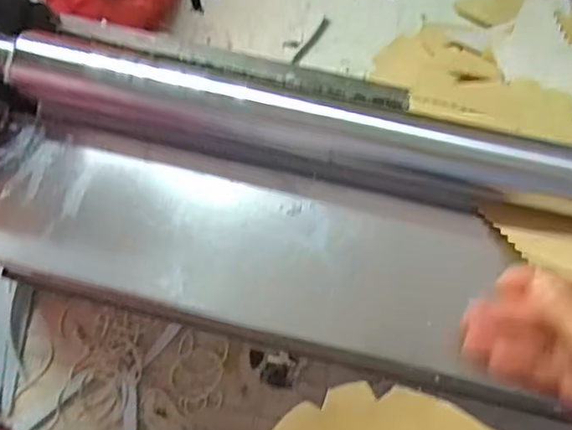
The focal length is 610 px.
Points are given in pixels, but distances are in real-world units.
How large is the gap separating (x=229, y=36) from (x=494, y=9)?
0.273 metres

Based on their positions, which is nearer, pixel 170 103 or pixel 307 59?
pixel 170 103

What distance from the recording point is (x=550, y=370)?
30.6 centimetres

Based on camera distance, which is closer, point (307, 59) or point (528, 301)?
point (528, 301)

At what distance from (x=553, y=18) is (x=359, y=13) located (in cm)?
20.1

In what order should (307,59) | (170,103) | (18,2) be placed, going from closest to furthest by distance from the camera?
(170,103) → (18,2) → (307,59)

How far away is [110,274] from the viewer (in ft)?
1.278

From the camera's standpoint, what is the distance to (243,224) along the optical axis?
14.98 inches

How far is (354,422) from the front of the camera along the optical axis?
0.279m

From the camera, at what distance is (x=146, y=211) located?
1.295ft

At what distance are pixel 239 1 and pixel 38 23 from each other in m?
0.233

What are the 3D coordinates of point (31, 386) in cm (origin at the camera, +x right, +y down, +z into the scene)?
(-22.7, 15.6, 57.3)

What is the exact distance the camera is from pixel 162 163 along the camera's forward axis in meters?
0.406

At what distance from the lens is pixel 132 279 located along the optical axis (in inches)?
15.21

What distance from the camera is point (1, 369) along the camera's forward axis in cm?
57.2

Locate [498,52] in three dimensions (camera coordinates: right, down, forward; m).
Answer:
(0.193, -0.146, 0.531)

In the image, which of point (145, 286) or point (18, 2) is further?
point (18, 2)

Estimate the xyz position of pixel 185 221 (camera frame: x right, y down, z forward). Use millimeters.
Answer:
(-60, 4, 387)

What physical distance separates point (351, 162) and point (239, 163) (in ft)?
0.239

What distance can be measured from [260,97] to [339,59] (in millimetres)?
282

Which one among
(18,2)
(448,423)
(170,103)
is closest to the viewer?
(448,423)

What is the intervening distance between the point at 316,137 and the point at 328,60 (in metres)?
0.284

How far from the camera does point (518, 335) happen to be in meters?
0.309
